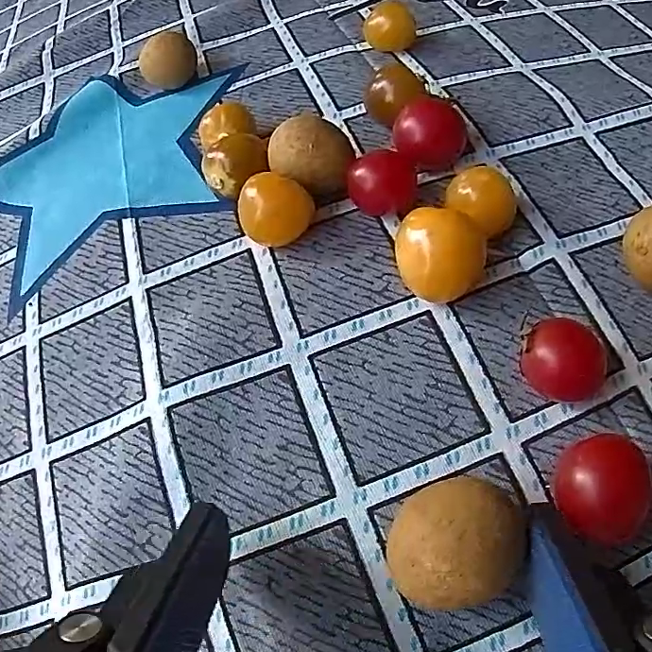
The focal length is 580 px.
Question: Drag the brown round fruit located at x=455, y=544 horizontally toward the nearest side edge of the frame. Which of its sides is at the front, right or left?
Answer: right

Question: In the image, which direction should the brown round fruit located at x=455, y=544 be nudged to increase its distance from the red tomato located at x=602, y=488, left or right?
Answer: left

